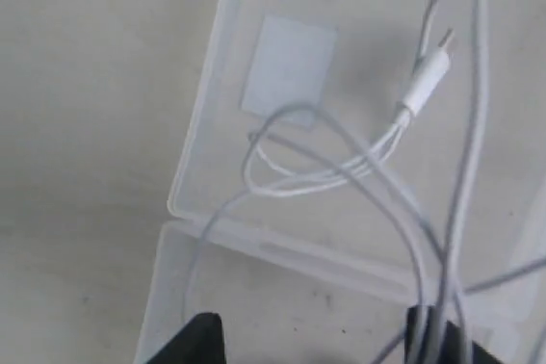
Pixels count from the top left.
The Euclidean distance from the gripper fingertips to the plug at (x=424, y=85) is eighty-three millimetres.
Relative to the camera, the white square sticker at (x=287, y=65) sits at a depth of one hundred fifty-two millimetres.
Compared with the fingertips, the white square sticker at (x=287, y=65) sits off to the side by seven millimetres to the left.
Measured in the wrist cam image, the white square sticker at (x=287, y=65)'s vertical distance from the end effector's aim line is sixty-five millimetres up.
